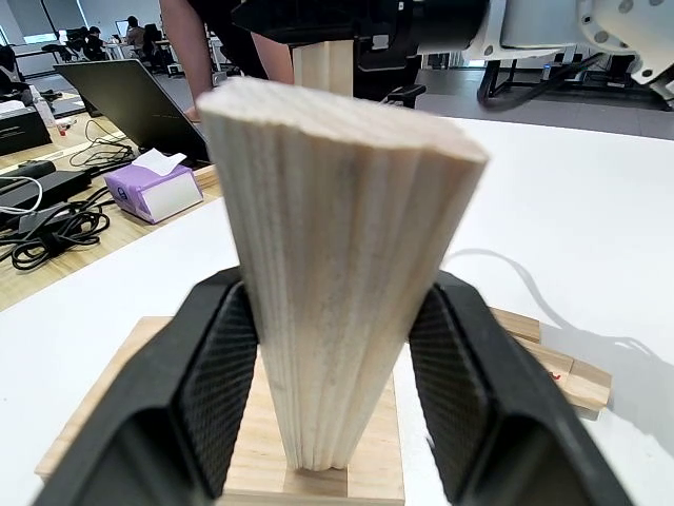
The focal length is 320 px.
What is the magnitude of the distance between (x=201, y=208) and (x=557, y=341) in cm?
54.2

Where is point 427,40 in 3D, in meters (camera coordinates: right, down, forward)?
(0.056, -0.135, 0.195)

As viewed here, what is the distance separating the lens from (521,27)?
0.612 ft

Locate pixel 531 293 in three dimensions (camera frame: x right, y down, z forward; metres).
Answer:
(0.213, 0.034, 0.347)

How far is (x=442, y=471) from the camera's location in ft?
0.228

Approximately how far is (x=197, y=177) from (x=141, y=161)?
91 mm

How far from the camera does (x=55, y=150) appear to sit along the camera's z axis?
36.90 inches

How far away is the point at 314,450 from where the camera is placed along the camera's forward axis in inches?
4.74

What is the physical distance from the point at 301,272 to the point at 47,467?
0.248 meters

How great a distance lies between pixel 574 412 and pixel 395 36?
20.9 cm

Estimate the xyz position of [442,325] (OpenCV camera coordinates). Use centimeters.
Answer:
(2.2, 1.3, 6.6)

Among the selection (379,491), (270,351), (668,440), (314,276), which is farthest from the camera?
(668,440)

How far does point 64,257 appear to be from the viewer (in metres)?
0.466

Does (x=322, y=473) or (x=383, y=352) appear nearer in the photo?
(x=383, y=352)

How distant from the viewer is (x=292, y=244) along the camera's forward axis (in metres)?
0.062

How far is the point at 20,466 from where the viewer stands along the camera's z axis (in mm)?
233

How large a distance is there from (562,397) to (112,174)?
66.8cm

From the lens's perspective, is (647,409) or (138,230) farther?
(138,230)

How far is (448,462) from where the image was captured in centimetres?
6.7

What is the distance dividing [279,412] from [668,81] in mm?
274

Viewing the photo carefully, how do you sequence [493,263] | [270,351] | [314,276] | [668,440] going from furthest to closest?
[493,263], [668,440], [270,351], [314,276]

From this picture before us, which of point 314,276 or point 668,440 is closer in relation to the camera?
point 314,276

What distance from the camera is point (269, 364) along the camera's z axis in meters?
0.092
